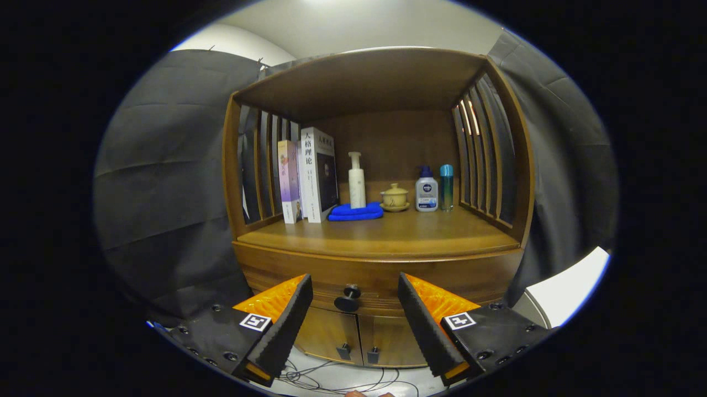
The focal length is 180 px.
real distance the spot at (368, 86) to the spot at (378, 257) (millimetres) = 429
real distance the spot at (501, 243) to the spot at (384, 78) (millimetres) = 440
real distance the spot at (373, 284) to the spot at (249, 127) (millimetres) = 1197
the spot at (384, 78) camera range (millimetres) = 301
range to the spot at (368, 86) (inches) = 13.6
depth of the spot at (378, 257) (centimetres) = 25.3
